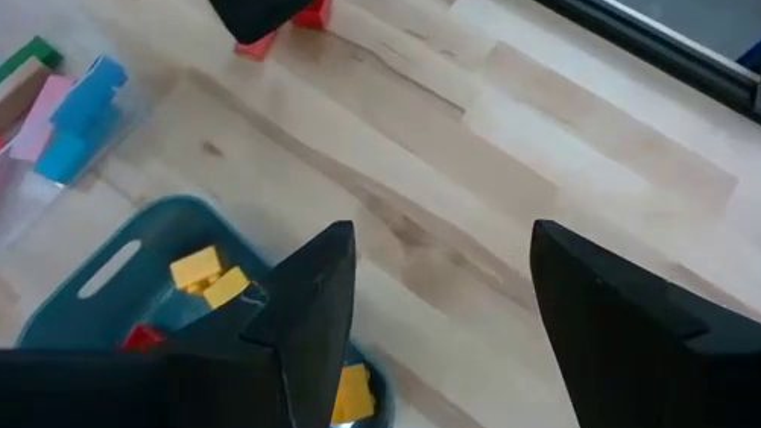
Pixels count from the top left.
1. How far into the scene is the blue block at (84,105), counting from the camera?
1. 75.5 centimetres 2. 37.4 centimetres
2
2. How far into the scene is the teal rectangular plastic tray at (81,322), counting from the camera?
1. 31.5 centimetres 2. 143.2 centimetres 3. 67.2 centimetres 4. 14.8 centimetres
1
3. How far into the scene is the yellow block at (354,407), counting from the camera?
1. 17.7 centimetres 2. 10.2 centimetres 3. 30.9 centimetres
3
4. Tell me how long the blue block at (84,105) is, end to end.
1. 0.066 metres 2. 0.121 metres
1
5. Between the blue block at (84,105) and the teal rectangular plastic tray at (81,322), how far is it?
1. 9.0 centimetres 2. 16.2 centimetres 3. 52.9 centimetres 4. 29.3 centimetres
2
